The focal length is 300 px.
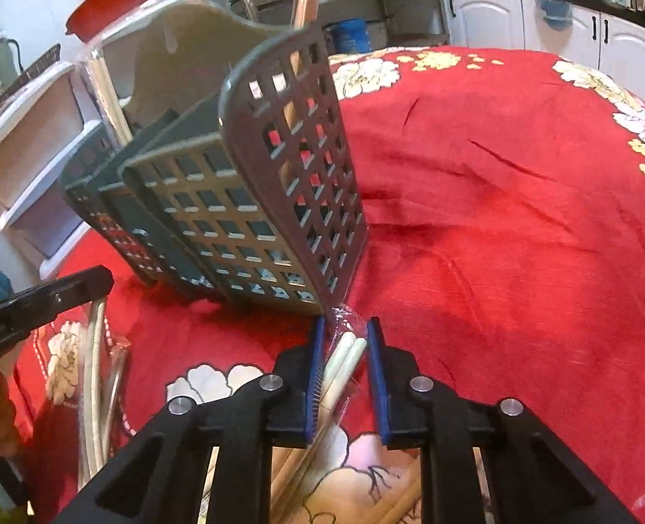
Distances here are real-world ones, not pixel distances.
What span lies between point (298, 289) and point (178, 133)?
0.286ft

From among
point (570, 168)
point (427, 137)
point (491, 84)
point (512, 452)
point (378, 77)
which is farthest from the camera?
point (378, 77)

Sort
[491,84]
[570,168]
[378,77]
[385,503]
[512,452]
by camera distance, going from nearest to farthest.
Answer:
1. [512,452]
2. [385,503]
3. [570,168]
4. [491,84]
5. [378,77]

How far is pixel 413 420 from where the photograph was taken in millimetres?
68

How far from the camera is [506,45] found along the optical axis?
979mm

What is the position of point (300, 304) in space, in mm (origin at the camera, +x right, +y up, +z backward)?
(-10, -19, -137)

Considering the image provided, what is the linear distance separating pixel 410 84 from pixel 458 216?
0.733 ft

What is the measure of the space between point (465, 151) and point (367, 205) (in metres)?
0.085

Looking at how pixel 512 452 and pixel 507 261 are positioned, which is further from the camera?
pixel 507 261

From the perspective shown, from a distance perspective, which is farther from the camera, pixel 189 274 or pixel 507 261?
pixel 189 274

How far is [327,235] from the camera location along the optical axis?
0.396 ft

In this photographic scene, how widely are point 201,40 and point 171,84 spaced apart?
39 mm

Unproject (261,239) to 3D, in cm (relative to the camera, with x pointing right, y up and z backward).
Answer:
(-2.2, 0.8, -10.2)

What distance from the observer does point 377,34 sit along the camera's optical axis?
34.43 inches

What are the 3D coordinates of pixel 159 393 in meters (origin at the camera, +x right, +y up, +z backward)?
(-0.096, -0.076, -0.142)

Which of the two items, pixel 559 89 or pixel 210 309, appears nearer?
pixel 210 309

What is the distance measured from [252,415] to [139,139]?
0.504 ft

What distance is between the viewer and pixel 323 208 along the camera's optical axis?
4.70 inches

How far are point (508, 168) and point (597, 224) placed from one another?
0.230 feet

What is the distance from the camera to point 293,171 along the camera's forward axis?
9.3 centimetres

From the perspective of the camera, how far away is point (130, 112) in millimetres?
162

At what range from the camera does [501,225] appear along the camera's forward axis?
133 mm

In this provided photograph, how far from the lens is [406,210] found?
6.47 inches
